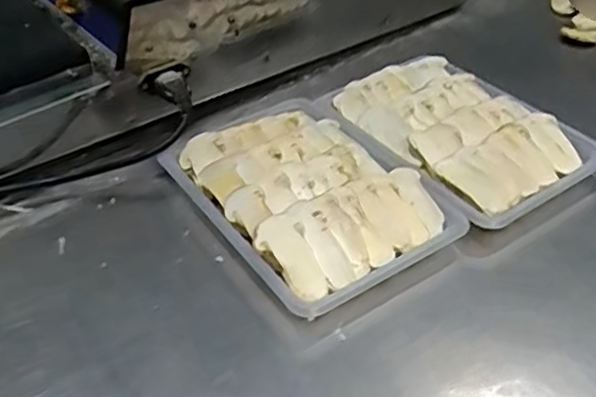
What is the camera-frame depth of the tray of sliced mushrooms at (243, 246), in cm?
47.3
